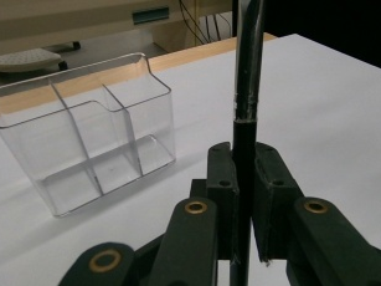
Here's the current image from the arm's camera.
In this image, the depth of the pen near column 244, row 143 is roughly 3.2 inches.
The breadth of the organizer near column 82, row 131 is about 5.1 inches.
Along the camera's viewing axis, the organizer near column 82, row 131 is 8.0 inches out.
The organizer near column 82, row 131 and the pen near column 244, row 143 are 6.4 inches apart.
